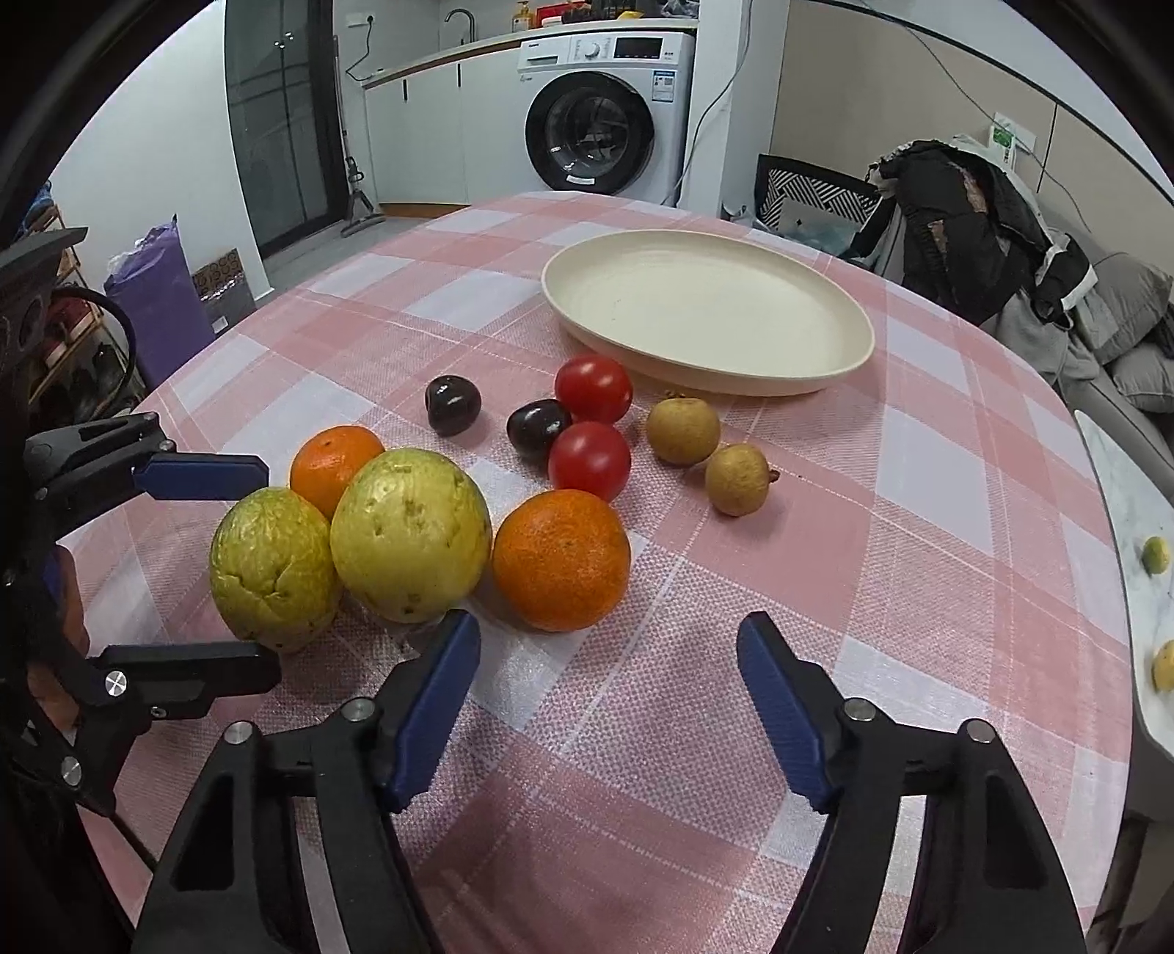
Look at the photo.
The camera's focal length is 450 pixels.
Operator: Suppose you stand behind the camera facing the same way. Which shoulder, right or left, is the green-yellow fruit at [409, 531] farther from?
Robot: Right
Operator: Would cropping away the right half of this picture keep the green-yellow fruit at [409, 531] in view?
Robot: Yes
